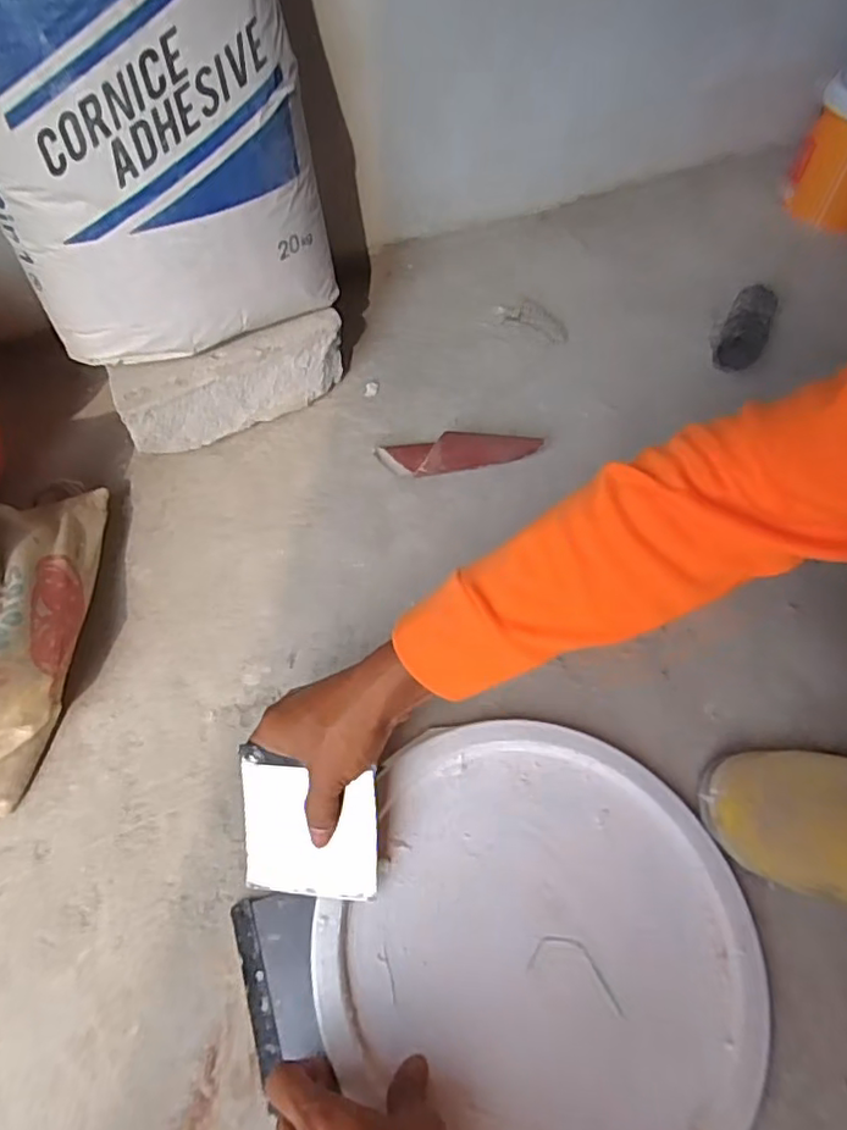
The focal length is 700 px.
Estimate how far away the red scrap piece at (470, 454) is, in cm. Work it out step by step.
Endpoints: (384, 463), (543, 439)
True size ≈ 16.8 cm
Size in the image = √((543 - 384)² + (463 - 439)²) = 161 px
Distance from the camera = focal length × true size / size in the image = 700 × 16.8 / 161 = 73.0 cm
